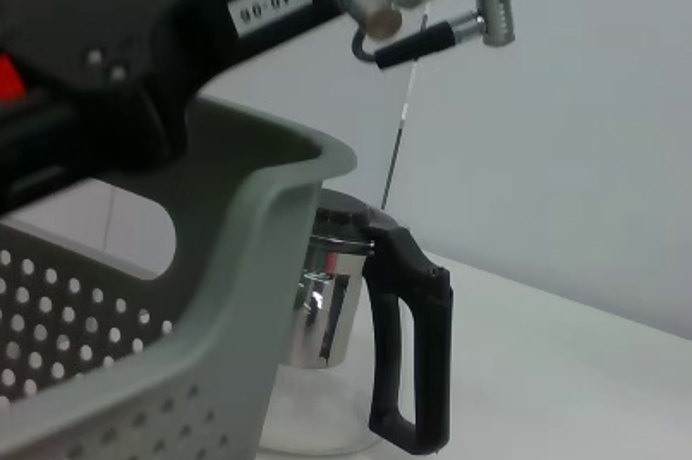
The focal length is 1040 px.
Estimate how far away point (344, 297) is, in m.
0.515
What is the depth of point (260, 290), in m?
0.255
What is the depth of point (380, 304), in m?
0.503
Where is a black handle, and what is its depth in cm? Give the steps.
Pixel: (399, 270)
Opposite edges: (406, 230), (414, 453)
Size in pixels = sqrt((414 - 406)^2 + (453 - 230)^2) = 223 px
Physical size ≈ 10.7 cm
Depth = focal length * physical size / size in pixels = 1040 * 10.7 / 223 = 49.9 cm
